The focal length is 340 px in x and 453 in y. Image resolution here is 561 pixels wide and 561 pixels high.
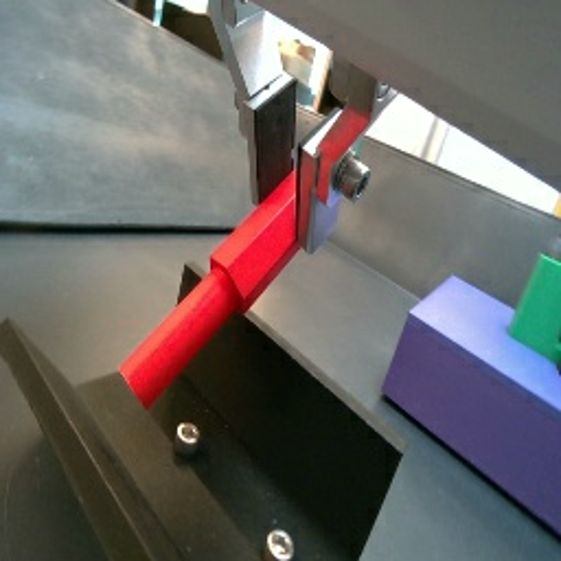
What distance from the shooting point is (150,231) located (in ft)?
1.110

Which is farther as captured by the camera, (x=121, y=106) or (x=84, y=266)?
(x=121, y=106)

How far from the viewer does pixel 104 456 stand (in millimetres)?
108

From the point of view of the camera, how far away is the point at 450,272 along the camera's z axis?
19.34 inches

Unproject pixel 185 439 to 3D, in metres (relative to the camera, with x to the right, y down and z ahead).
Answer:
(-0.036, 0.049, 0.139)

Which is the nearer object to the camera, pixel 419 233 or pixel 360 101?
pixel 360 101

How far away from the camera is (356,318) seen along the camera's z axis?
355mm

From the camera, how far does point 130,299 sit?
23.2cm

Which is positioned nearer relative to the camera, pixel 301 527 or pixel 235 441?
pixel 301 527

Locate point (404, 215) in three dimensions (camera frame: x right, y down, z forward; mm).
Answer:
(200, -74, 525)

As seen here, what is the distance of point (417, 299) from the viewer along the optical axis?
508mm

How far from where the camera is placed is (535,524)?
20.1 centimetres

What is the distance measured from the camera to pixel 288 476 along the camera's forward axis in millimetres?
144

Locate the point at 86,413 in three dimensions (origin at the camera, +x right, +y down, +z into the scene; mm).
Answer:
(-77, 41, 139)

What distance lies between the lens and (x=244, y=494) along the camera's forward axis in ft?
0.450

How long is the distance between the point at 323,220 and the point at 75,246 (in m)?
0.209

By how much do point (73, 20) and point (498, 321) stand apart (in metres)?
0.451

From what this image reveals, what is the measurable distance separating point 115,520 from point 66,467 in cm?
1.9

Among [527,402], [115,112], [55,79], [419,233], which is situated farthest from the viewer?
[419,233]

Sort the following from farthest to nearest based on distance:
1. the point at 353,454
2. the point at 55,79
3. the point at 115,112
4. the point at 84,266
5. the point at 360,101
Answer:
the point at 115,112, the point at 55,79, the point at 84,266, the point at 353,454, the point at 360,101

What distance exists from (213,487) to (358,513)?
0.056 metres

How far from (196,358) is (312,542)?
83 millimetres

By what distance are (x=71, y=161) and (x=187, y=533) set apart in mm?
259
